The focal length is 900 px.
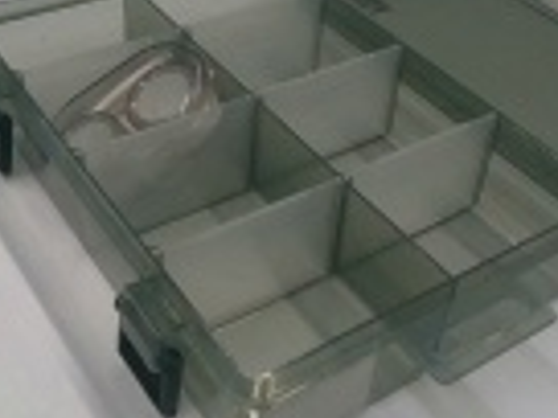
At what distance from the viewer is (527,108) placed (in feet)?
1.16

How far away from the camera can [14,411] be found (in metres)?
0.25

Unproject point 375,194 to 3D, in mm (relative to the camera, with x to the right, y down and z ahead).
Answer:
(30, -5, 278)

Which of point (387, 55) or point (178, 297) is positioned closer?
point (178, 297)

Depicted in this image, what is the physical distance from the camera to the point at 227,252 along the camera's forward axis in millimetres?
252

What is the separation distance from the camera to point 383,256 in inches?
10.21

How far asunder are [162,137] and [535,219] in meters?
0.12

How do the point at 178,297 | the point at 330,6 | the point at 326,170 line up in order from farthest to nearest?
the point at 330,6 > the point at 326,170 > the point at 178,297

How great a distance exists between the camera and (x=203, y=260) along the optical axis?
0.811 feet

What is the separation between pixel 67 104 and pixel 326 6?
0.11 metres

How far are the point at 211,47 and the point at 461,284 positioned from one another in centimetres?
14.6

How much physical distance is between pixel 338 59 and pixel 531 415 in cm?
16.3

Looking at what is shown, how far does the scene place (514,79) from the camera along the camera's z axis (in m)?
0.37

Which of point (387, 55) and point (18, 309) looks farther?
point (387, 55)

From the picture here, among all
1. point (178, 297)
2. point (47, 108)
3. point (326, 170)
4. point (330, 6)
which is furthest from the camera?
point (330, 6)

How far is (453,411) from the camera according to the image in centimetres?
25.7

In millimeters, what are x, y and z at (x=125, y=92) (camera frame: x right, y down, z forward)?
(-52, -40, 303)

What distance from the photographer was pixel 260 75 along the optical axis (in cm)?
35.7

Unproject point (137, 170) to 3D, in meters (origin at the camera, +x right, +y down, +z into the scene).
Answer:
(-0.044, -0.013, 0.280)

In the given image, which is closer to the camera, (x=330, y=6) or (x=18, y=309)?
(x=18, y=309)

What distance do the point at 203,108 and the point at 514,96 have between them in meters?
0.14

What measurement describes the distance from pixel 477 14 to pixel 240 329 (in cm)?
21.2

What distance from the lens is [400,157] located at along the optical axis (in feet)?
0.90
